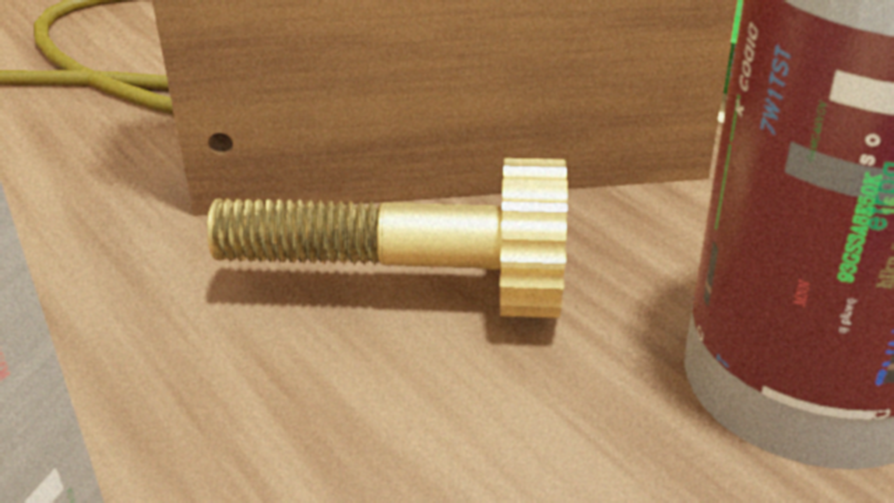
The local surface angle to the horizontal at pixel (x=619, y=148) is 90°.
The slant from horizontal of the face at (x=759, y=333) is 90°.
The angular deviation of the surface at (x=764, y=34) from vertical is 0°.
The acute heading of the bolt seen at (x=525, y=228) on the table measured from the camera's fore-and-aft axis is 86°.
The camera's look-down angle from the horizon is 36°.
